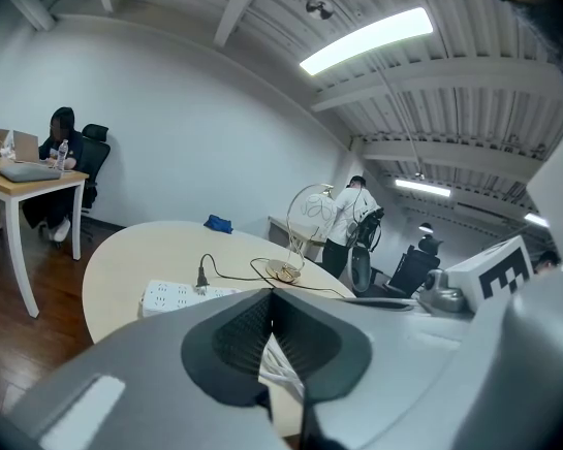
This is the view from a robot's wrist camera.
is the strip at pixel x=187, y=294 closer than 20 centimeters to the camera no
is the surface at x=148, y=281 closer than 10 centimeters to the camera no
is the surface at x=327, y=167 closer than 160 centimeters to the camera no
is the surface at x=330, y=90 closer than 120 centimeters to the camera no
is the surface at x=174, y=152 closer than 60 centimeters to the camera no
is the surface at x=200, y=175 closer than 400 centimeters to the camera yes
